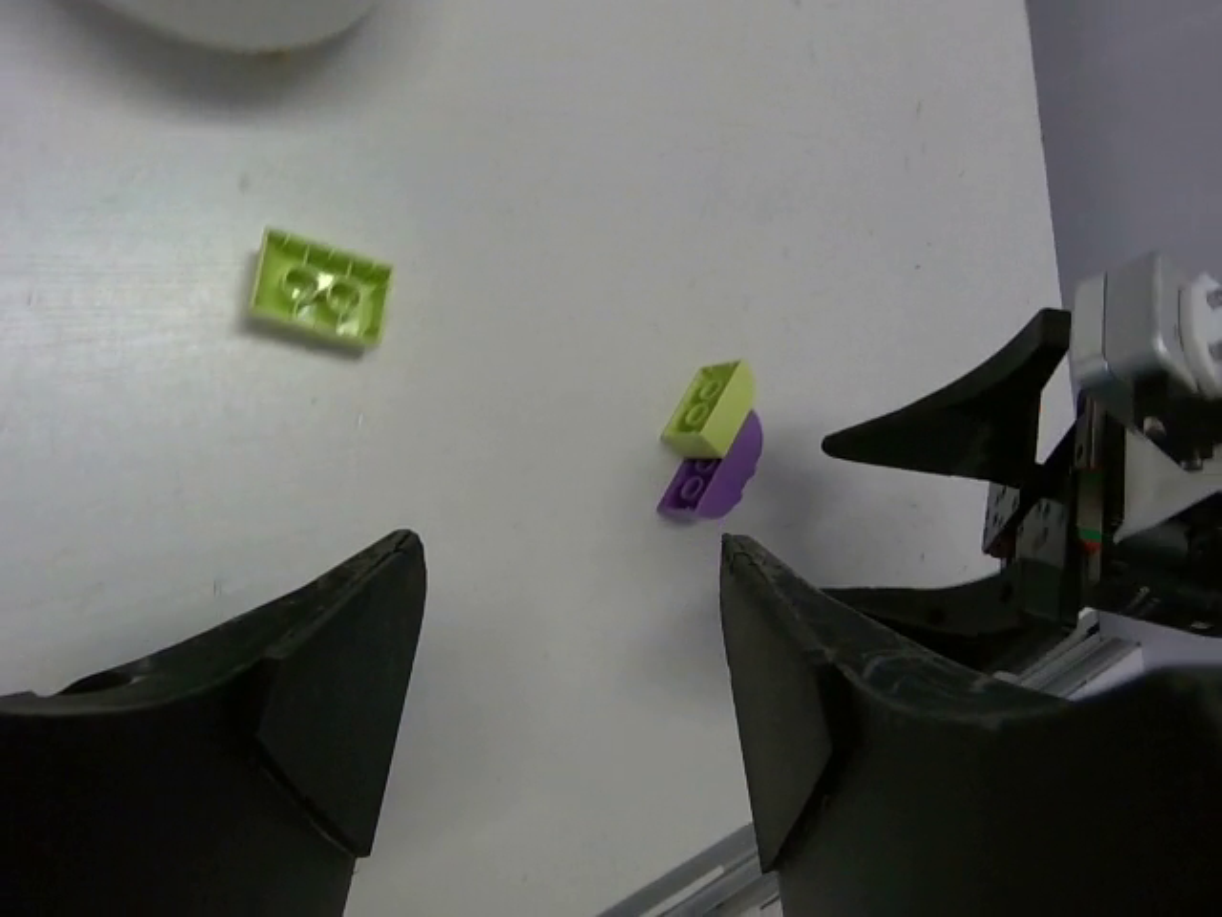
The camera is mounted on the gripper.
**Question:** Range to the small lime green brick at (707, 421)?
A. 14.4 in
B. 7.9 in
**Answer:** A

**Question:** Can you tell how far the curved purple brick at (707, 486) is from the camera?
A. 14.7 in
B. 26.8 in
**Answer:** A

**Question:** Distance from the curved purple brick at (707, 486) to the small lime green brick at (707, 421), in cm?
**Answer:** 3.2 cm

